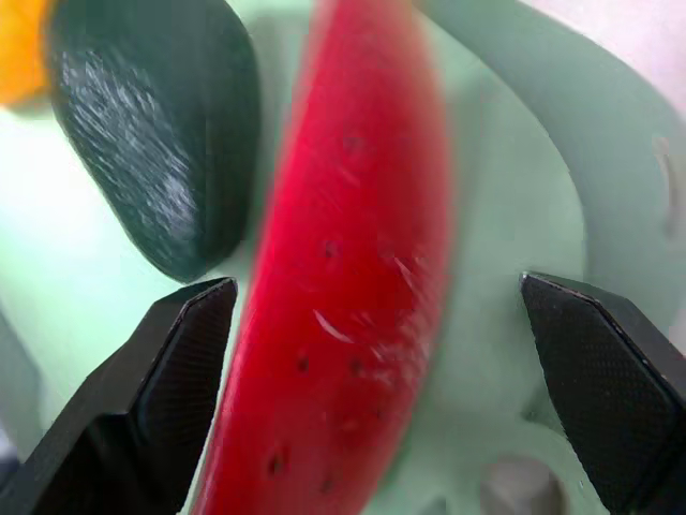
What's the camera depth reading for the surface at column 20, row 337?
about 6.0 in
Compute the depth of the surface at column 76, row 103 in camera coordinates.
about 4.0 in
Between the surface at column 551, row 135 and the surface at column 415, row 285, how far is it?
about 2.2 in
